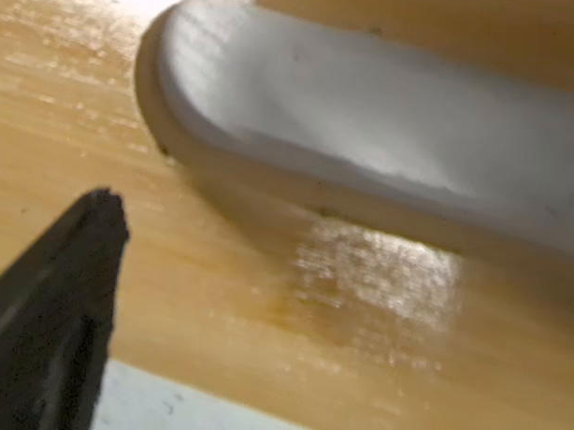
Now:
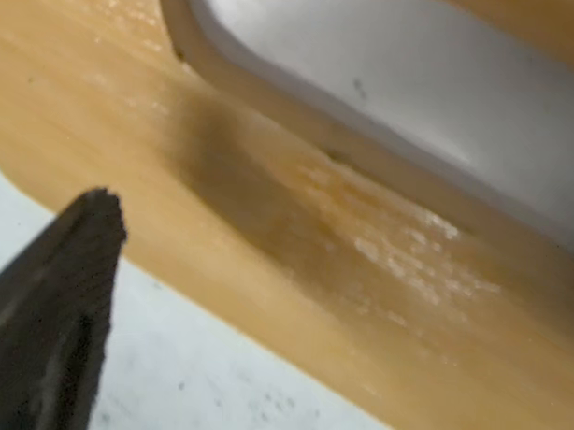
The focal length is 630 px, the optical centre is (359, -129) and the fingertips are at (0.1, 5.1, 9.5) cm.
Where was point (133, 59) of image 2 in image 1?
[120, 165]
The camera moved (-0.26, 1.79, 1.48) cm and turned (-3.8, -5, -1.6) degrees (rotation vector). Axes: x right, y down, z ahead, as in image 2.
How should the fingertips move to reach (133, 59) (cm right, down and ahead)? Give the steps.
In image 1: (120, 165)
Lens distortion: small, but non-square pixels can throw off triangulation
Estimated depth ≈ 10.5 cm
Right of the camera ≈ -3.8 cm
Down from the camera ≈ 2.9 cm
From the fingertips = (right, down, depth) - fingertips = (-3.8, 2.9, 10.5) - (0.1, 5.1, 9.5) = (-3.9, -2.2, 1.0) cm
Between the fingers? no
